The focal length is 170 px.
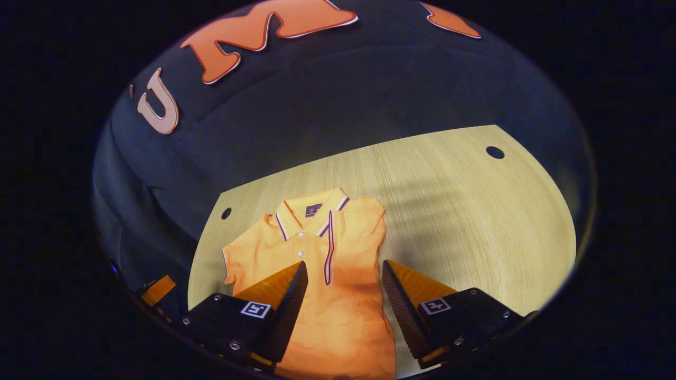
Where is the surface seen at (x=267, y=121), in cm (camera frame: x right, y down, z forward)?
(-18.0, -20.8, 36.1)

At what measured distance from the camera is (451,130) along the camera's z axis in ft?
1.24

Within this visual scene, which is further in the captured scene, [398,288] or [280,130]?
[280,130]

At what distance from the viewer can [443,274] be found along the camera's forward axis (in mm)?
186

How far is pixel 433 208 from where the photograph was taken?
0.868ft

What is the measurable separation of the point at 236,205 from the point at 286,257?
0.33 metres

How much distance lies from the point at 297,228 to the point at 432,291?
293mm

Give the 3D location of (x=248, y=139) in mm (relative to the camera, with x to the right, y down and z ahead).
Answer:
(-255, -176, 405)

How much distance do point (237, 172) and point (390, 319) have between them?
2.066 feet

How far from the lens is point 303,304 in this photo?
0.22m

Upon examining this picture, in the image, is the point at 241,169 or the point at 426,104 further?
the point at 241,169

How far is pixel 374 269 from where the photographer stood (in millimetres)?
225

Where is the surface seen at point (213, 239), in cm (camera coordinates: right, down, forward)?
(-40.9, 16.8, 42.0)

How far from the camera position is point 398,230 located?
0.864 feet

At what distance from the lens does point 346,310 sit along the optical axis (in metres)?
0.19

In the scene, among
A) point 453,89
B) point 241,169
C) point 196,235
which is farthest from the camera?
point 196,235

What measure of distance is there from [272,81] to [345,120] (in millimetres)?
203

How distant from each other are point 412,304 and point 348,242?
20.7 centimetres

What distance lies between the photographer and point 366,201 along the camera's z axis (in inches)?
12.84

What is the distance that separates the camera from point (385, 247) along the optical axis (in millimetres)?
252

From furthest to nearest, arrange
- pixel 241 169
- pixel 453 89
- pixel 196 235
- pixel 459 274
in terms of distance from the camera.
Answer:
pixel 196 235 → pixel 241 169 → pixel 453 89 → pixel 459 274

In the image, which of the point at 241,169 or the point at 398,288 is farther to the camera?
the point at 241,169

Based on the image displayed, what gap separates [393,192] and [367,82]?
0.27m
